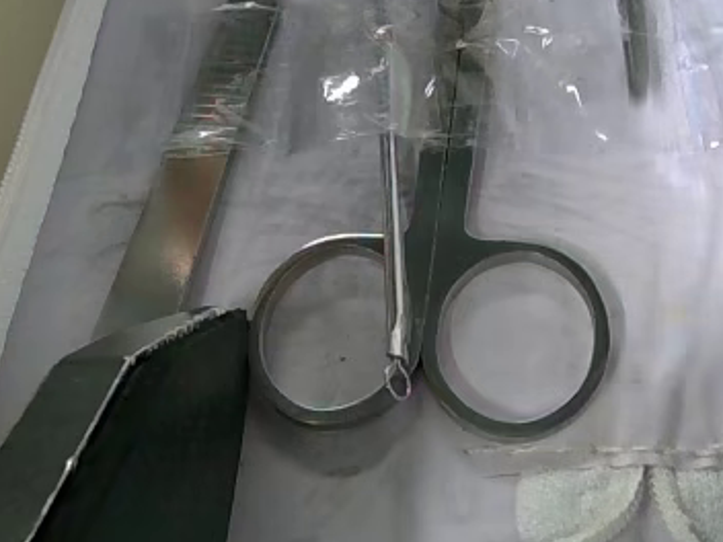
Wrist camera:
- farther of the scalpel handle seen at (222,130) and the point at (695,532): the scalpel handle seen at (222,130)
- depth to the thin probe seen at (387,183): 11.8 centimetres
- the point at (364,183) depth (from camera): 12.1 centimetres
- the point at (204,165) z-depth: 12.3 centimetres
